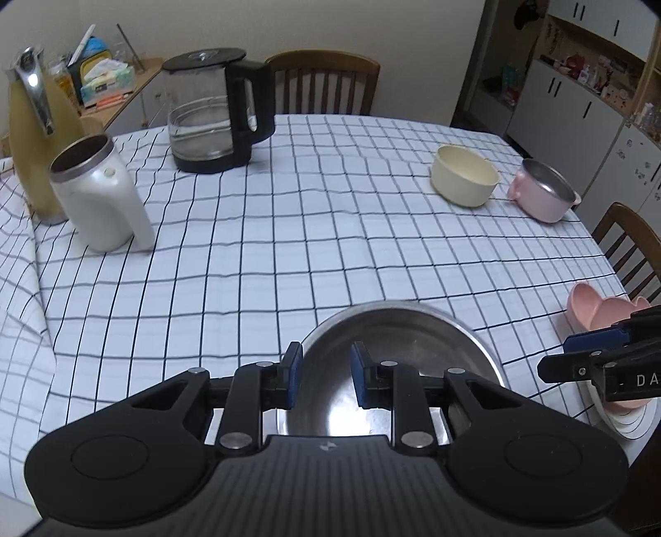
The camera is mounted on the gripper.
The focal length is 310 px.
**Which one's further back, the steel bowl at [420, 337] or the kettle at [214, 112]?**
kettle

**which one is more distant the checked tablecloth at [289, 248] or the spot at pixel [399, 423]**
checked tablecloth at [289, 248]

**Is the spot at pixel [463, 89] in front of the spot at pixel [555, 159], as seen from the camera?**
no

